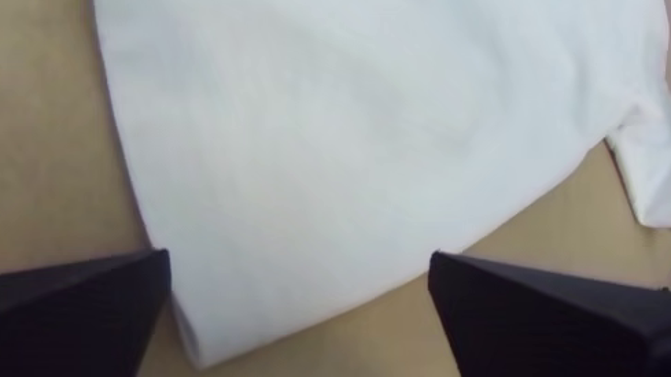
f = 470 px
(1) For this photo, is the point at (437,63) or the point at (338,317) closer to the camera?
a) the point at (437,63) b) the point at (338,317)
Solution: b
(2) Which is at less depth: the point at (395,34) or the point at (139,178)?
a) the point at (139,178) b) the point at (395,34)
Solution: a
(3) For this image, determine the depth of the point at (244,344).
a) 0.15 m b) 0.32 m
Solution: a
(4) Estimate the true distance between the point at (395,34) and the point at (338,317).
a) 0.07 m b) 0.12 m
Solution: b
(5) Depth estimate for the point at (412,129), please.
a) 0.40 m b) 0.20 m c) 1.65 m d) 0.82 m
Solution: b
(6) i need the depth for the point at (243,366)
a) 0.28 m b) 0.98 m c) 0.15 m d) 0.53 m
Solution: c
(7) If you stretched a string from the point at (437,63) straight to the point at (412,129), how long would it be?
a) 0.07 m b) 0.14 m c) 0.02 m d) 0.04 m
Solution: d
